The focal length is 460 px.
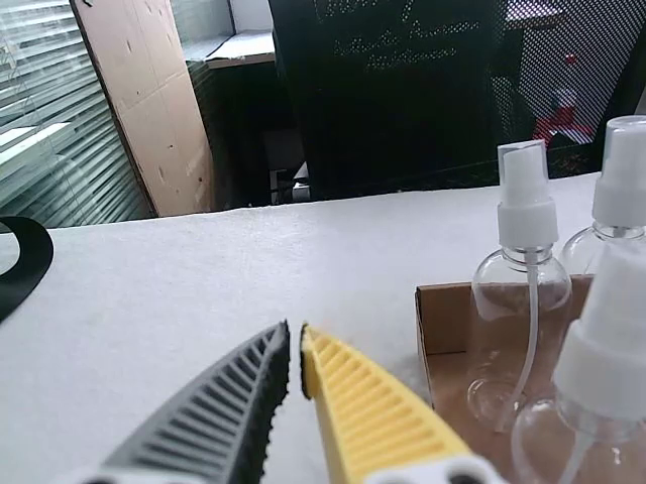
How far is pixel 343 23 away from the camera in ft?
1.779

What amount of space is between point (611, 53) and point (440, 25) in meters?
0.238

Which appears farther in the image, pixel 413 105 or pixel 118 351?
pixel 413 105

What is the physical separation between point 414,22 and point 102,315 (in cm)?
45.9

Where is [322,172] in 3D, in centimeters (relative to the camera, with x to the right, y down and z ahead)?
(1.1, -9.6, 66.8)

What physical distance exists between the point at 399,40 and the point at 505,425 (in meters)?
0.459

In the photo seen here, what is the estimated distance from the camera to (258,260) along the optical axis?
16.86 inches

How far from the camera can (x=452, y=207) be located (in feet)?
1.549

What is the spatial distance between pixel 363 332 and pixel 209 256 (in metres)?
0.180

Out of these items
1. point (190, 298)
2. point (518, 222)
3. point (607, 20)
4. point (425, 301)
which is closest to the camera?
point (518, 222)

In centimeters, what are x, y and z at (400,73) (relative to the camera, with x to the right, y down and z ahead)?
(10.7, -20.7, 57.5)

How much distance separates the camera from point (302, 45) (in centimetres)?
56.4

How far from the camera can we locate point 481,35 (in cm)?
54.5

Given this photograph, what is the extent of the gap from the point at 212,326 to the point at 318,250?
124 mm

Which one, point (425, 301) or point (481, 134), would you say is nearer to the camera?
point (425, 301)

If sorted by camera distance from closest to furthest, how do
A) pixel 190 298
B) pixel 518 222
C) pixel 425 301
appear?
pixel 518 222 → pixel 425 301 → pixel 190 298

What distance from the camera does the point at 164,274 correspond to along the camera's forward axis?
1.390ft

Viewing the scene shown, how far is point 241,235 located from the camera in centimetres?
46.4

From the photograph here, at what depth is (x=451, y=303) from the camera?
0.278 meters

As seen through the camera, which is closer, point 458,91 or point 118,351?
point 118,351

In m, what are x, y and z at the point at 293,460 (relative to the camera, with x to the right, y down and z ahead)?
(-0.012, 0.119, 0.246)

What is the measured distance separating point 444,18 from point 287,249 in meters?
0.333

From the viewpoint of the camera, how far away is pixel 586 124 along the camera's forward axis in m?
0.644
